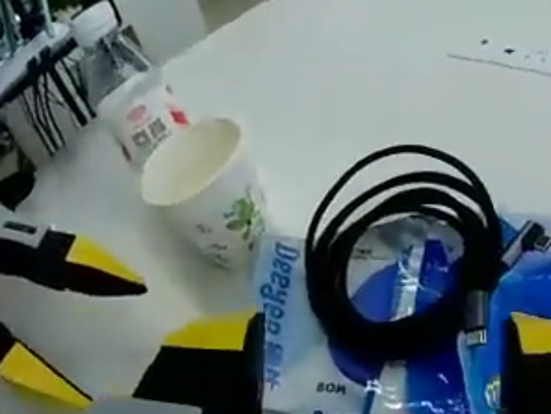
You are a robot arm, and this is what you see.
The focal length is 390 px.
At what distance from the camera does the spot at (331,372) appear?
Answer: Approx. 0.186 meters
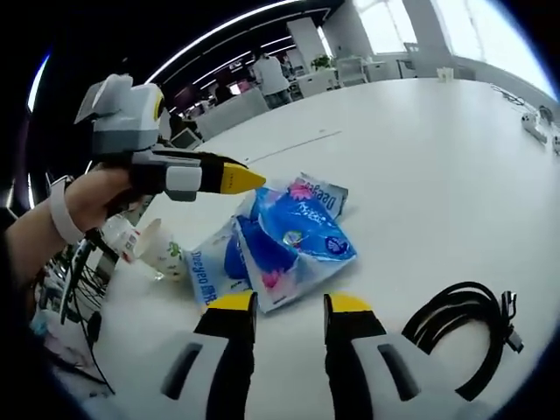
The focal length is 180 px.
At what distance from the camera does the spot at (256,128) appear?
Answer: Approx. 0.666 meters
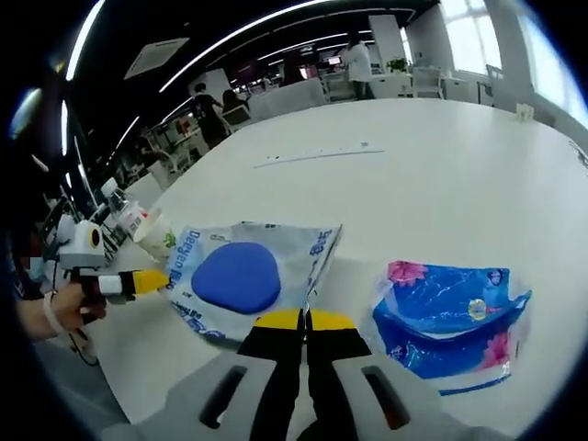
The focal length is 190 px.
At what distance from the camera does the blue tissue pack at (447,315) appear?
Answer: Approx. 0.099 meters
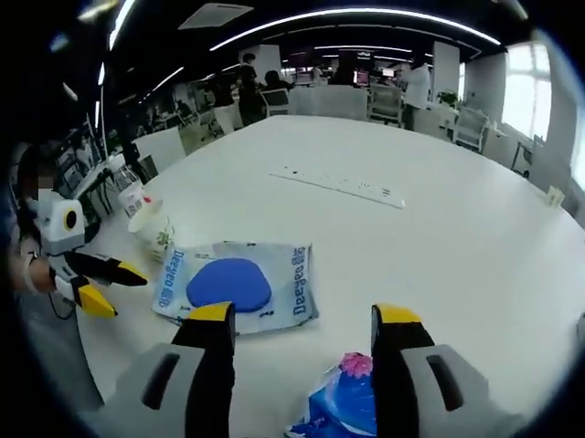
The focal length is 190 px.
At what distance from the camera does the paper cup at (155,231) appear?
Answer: Approx. 0.215 meters
